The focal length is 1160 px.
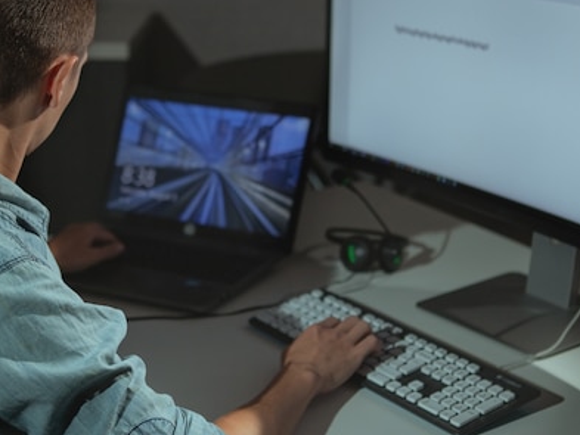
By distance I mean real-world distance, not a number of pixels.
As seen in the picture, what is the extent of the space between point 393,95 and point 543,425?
60 cm

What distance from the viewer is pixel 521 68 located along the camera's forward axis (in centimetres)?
158

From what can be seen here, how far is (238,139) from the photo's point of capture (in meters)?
1.83

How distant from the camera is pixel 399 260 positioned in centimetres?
181

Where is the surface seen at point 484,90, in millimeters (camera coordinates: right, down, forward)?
(274, -178, 1638)

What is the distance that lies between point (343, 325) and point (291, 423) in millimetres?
227

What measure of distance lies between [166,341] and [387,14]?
0.59 meters

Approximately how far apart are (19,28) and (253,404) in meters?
0.49

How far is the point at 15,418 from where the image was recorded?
1.11 meters

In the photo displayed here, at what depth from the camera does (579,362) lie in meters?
1.54

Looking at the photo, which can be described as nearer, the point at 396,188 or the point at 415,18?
the point at 415,18

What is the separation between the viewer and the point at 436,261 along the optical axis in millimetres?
1855

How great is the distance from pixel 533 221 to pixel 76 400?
30.8 inches

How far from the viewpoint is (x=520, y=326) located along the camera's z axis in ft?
5.32

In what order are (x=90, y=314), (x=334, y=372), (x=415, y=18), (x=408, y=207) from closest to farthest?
(x=90, y=314) < (x=334, y=372) < (x=415, y=18) < (x=408, y=207)

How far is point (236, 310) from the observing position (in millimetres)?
1677

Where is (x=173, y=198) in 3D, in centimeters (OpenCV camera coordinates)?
(-19, -3, 185)

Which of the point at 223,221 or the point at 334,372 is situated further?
the point at 223,221

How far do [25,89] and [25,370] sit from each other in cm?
32

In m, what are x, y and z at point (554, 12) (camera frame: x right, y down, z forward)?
(0.34, -0.27, 1.51)

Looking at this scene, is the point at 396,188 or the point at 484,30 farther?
the point at 396,188

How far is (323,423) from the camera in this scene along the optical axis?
1.38 metres

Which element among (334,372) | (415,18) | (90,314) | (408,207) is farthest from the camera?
(408,207)
